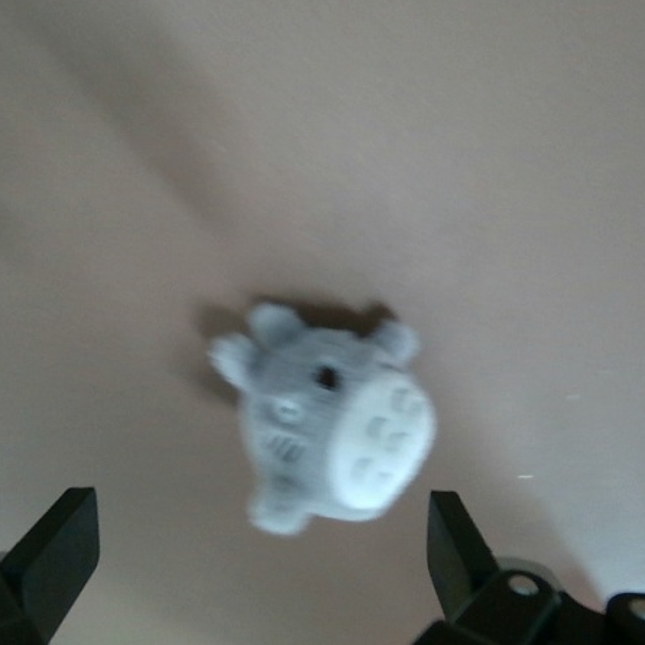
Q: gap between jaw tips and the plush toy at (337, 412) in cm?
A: Approximately 6.8 cm
